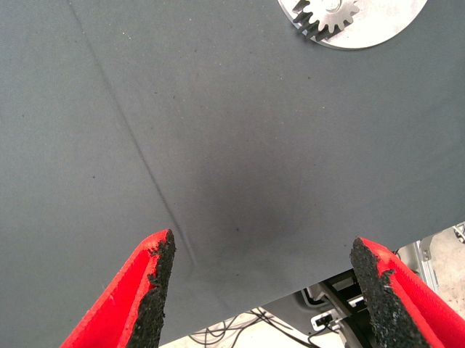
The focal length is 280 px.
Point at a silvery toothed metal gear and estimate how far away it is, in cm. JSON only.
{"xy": [322, 18], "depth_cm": 21.9}
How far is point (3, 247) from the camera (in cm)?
24.0
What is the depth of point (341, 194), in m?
0.263
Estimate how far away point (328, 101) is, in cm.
24.2
